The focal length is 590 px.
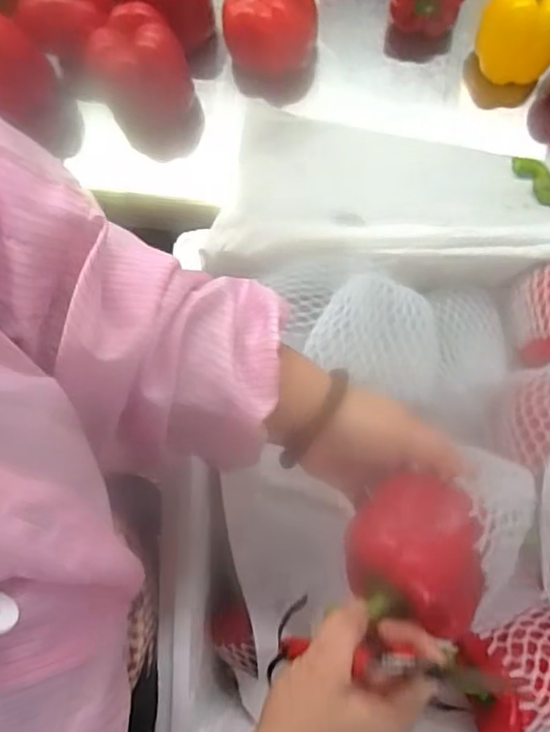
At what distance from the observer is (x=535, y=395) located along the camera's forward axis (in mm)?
459

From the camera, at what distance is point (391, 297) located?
458mm

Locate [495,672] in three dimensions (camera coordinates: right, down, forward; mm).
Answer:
(161, 224, 416)

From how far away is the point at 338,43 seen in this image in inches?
25.04

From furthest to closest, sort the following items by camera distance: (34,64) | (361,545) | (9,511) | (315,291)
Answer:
(34,64), (315,291), (361,545), (9,511)

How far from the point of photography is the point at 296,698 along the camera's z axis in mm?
316

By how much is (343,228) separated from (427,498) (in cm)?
24.7

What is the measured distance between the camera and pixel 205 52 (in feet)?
2.103

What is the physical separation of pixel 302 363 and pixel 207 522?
199mm

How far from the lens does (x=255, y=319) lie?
36.6cm

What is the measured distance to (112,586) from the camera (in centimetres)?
26.4

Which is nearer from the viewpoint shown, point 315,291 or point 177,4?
point 315,291

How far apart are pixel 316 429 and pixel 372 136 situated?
0.351m

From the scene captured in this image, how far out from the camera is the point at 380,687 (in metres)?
0.320

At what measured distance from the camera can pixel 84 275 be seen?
1.054 feet

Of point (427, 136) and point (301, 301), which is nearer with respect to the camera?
point (301, 301)

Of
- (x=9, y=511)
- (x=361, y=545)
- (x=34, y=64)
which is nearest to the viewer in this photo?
(x=9, y=511)

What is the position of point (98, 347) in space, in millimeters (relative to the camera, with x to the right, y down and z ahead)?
(-94, -9, 325)

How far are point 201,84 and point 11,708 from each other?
0.591m

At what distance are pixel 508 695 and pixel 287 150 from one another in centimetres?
51.7

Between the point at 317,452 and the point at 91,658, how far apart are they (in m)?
0.190

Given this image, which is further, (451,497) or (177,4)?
(177,4)

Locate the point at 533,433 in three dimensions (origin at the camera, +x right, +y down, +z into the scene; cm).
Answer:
(20.4, 5.5, 45.5)
